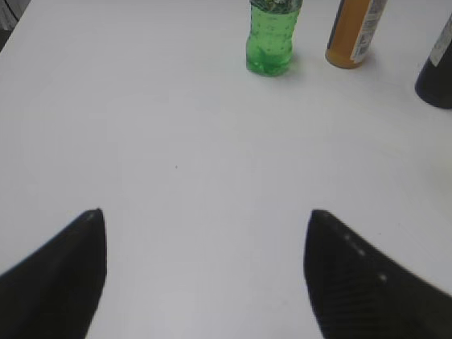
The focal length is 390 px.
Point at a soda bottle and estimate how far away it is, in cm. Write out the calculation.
Location: (274, 20)
Endpoints: (250, 6), (298, 16)
Size in the image = √((298 − 250)² + (16 − 6)²) = 49 px
Real size ≈ 5.2 cm
Depth = focal length × real size / size in the image = 390 × 5.2 / 49 = 41.4 cm
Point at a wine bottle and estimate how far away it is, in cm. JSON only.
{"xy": [436, 73], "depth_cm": 43.7}
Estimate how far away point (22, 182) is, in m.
0.374
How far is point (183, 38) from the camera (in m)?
0.544
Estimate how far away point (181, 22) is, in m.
0.571
